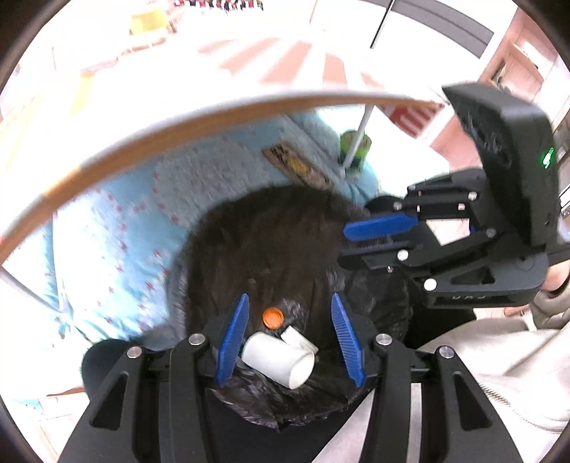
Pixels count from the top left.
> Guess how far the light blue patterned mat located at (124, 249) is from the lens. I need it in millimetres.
The camera is 287 millimetres from the light blue patterned mat located at (124, 249).
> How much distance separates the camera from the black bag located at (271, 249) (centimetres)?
Maybe 28.3 centimetres.
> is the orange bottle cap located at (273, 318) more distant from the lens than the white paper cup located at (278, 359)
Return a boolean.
True
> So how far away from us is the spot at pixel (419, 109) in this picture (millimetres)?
It's about 304 millimetres away.
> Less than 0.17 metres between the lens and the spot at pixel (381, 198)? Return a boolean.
False
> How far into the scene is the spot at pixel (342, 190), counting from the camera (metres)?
Roughly 0.464 metres.
